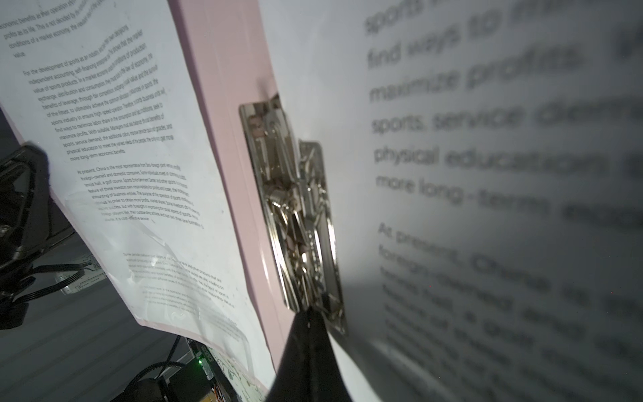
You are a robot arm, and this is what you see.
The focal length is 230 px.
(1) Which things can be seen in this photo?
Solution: There are white printed pages, a pink backing, a shiny metal fastener, black cables and dark gripper parts.
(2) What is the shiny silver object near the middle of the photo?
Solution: A metal clip
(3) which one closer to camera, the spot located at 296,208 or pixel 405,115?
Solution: Pixel 405,115.
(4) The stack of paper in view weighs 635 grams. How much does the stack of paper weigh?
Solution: The stack of paper weighs 635 grams.
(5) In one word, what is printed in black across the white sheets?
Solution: Text
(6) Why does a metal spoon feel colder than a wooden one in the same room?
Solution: Metal conducts heat away from your hand faster than wood does.
